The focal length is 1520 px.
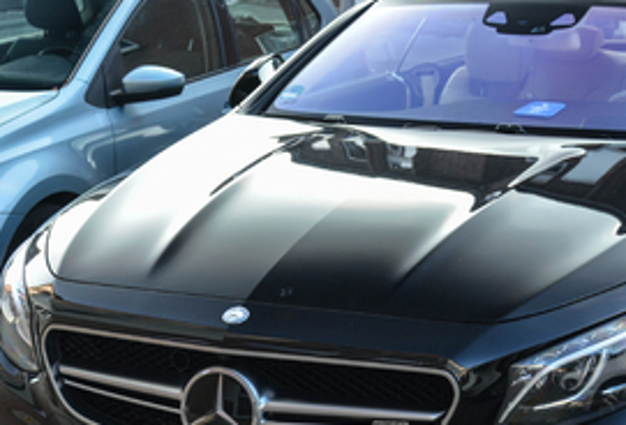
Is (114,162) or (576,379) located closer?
(576,379)

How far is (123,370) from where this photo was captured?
3665mm

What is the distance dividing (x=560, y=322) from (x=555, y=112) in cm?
145

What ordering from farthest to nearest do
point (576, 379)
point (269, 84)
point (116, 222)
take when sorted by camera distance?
point (269, 84), point (116, 222), point (576, 379)

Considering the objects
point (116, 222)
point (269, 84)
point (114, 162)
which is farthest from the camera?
point (114, 162)

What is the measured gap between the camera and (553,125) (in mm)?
4716

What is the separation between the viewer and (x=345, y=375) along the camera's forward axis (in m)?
3.44

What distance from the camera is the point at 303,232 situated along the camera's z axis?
390cm

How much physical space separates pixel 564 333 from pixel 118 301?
1.08 metres

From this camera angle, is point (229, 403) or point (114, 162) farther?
point (114, 162)

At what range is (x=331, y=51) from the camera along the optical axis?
5.44 meters

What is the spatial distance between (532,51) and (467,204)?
3.92ft

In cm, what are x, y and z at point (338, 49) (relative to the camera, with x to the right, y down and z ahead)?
(9, -58, 543)

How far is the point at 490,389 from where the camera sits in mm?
3369

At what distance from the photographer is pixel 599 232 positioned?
3833mm

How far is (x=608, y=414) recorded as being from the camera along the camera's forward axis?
340 cm

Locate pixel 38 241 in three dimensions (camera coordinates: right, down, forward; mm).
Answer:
(-765, 80, 4214)

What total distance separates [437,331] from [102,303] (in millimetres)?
855

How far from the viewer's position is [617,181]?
4186 millimetres

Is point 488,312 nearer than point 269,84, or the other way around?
point 488,312

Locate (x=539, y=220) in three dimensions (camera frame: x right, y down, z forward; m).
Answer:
(0.58, 0.02, 3.90)

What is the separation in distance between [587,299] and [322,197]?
0.89 meters

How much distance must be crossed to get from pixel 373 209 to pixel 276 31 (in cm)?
403
